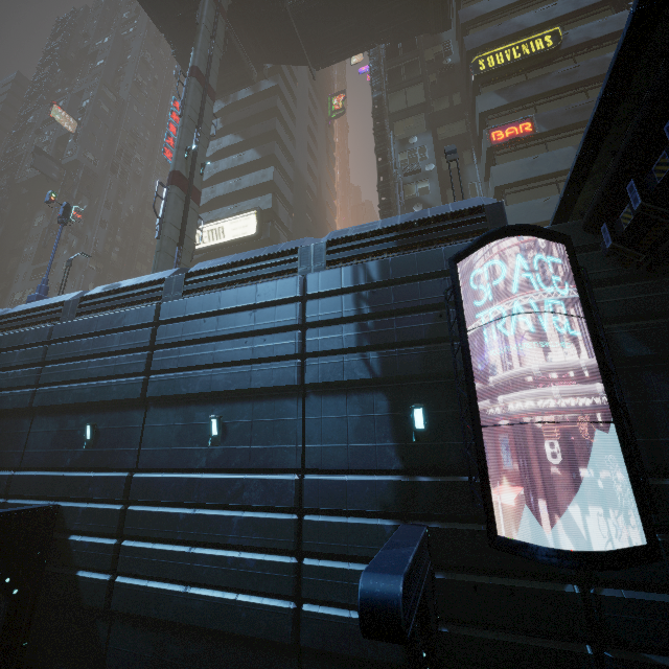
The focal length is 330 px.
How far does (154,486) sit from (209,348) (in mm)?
4503

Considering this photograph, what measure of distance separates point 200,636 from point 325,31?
121 ft

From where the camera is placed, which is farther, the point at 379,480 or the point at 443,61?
the point at 443,61

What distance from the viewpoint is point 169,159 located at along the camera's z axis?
111ft

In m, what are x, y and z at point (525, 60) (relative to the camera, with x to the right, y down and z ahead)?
(12.32, -17.71, 21.59)

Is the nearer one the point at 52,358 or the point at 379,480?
the point at 379,480

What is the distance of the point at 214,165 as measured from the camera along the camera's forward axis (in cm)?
3294

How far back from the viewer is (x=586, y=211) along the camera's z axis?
7867 mm

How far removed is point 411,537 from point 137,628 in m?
8.68

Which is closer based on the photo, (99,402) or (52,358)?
(99,402)

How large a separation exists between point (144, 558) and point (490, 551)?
9.32 meters

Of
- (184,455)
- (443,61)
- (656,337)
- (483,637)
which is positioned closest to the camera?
(483,637)

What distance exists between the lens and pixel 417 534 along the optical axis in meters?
6.57

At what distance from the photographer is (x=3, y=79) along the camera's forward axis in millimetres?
70812

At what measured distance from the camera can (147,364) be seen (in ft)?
39.3

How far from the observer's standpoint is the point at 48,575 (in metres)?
10.6

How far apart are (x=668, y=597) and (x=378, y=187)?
2619 cm

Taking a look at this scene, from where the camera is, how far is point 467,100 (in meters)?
26.1

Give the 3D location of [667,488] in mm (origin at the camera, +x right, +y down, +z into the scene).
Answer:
(6283, 2910, 6312)

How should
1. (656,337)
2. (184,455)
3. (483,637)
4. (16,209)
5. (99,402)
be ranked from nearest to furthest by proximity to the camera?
(483,637), (656,337), (184,455), (99,402), (16,209)

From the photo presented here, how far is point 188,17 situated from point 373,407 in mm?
35866

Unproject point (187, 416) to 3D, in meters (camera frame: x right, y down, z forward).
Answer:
(-4.78, 2.67, 10.89)

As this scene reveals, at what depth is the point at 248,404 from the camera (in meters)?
10.2
